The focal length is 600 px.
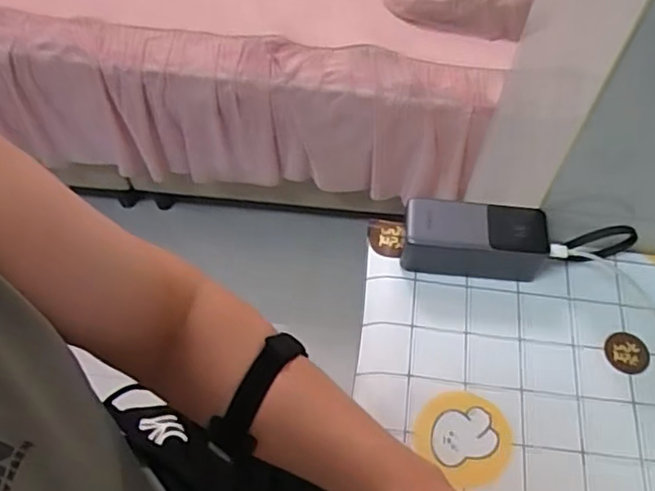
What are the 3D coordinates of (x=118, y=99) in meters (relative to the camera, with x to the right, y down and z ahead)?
(-0.381, -0.267, 1.141)

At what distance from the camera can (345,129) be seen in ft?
3.597

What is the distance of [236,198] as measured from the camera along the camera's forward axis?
1.402 meters

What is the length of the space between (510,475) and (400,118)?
2.458ft

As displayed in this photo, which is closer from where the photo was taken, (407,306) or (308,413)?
(308,413)

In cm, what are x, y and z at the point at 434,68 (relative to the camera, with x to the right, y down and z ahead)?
(19.0, -31.2, 106.3)

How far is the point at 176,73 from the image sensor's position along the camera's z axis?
1.072 m

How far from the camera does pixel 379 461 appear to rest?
39.2 centimetres

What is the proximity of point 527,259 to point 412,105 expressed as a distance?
1.946ft

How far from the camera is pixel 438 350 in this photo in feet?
1.698

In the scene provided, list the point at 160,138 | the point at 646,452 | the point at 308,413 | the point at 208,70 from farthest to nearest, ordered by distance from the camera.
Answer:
1. the point at 160,138
2. the point at 208,70
3. the point at 646,452
4. the point at 308,413

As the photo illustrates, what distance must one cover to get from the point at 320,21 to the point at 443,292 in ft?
2.693

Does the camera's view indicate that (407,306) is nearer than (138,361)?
No

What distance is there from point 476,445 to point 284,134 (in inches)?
31.01

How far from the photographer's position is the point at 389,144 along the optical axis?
111.8cm

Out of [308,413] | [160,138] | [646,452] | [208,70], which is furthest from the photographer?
[160,138]

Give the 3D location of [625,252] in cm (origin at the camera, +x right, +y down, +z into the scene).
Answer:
(29.7, 0.7, 57.7)

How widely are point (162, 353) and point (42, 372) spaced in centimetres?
11.5

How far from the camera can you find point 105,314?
37.7 cm

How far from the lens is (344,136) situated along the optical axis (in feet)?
3.640

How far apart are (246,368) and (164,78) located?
2.663 ft

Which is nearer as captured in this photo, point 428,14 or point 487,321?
point 487,321

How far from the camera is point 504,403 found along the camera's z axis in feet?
1.601
